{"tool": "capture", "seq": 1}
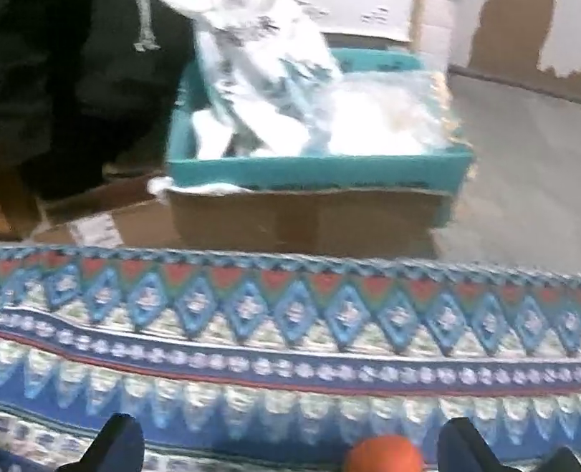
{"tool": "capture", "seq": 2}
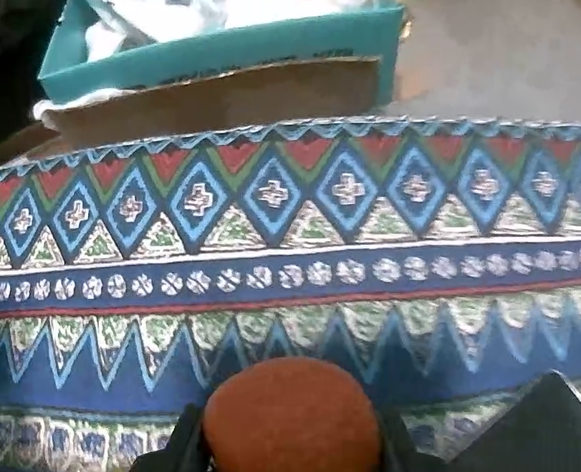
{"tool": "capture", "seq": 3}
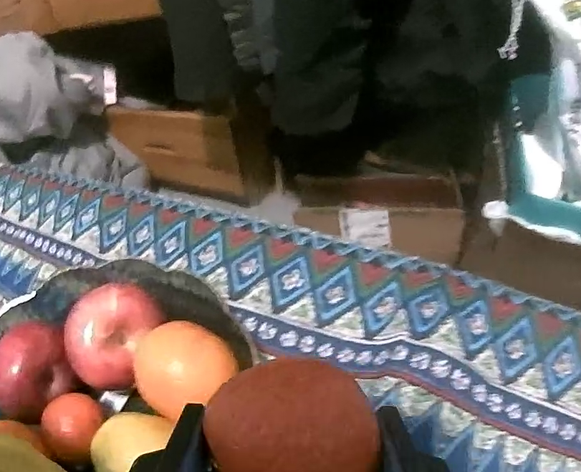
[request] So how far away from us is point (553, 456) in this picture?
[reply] 20.9 cm.
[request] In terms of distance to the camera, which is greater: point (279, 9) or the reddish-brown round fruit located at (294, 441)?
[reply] Point (279, 9).
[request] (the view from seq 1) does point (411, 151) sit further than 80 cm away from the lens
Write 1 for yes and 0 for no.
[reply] 0
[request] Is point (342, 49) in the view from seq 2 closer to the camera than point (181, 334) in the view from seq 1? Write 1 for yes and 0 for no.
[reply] 0
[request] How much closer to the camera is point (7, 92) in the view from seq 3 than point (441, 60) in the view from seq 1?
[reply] 37.4 cm.
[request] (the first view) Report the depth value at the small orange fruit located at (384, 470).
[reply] 20.8 cm.
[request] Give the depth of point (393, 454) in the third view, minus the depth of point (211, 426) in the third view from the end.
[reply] -17.1 cm.
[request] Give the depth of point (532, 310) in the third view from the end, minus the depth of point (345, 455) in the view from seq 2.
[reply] 21.3 cm.
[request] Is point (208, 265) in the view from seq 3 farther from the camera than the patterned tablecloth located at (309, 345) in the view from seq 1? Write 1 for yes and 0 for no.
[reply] 1
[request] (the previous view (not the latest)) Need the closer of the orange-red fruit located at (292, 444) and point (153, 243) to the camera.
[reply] The orange-red fruit located at (292, 444).
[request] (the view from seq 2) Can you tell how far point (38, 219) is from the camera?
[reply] 22.0 cm.
